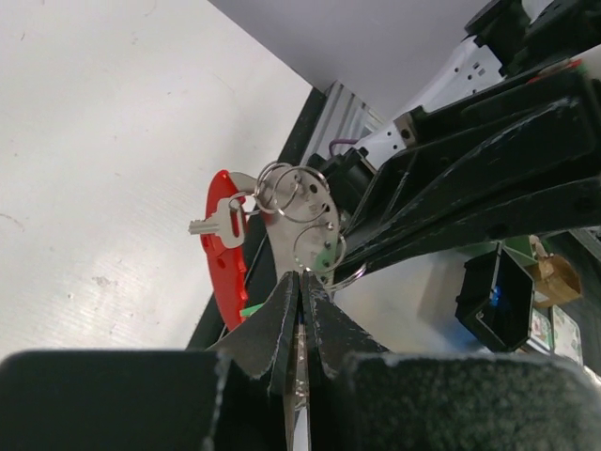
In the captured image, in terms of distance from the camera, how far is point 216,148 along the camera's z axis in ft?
1.901

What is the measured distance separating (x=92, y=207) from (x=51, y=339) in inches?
5.75

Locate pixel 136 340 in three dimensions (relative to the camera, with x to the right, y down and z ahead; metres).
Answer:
(-0.174, 0.122, 0.432)

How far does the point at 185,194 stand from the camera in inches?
20.71

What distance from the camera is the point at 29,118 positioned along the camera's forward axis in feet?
1.488

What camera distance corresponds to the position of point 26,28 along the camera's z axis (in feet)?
1.610

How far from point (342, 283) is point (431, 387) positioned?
6.06 inches

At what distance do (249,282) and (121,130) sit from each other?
24.9cm

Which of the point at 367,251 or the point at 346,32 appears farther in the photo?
the point at 346,32

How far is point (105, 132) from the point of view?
498 mm

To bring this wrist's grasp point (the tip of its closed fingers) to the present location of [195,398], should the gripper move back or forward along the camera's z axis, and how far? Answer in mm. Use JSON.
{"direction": "back", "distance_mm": 118}

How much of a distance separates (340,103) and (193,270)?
0.446 meters

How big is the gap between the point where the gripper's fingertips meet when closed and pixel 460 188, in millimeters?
77

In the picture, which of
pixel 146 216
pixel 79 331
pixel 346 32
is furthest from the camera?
pixel 346 32

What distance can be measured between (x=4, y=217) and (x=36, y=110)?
5.27 inches

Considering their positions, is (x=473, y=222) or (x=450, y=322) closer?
(x=473, y=222)

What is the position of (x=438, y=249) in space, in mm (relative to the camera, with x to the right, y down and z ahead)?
(61, 11, 178)

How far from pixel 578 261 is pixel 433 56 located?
3.235 m

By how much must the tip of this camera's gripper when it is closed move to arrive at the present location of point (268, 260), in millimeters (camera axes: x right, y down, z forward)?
(-46, 28, 410)

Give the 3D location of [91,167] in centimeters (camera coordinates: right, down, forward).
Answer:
(-24.1, -6.6, 47.2)

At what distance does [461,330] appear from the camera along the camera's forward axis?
2.402ft

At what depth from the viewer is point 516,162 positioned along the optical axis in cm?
15.7

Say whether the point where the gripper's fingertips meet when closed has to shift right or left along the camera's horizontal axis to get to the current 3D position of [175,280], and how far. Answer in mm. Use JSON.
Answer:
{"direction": "left", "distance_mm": 148}

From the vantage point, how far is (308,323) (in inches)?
3.73

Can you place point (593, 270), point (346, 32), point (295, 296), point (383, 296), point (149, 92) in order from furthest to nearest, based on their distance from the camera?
point (593, 270)
point (346, 32)
point (383, 296)
point (149, 92)
point (295, 296)

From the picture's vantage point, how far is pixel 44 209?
42.9cm
